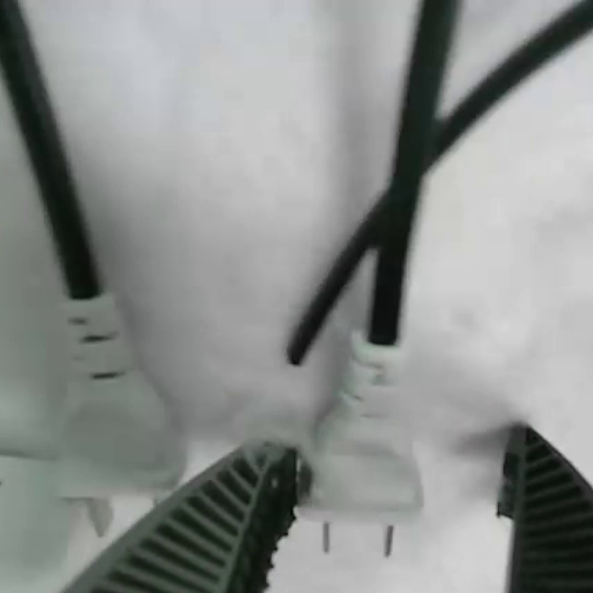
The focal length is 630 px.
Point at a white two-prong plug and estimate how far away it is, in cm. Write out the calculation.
Pixel: (362, 468)
Opposite edges: (311, 439), (412, 448)
Size in pixels = sqrt((412 - 311)**2 + (448 - 439)**2) = 101 px
Real size ~ 1.9 cm
Depth = focal length * real size / size in pixels = 630 * 1.9 / 101 = 11.9 cm
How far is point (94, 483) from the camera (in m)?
0.121
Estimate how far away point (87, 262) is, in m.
0.100
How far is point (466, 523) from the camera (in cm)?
13.8
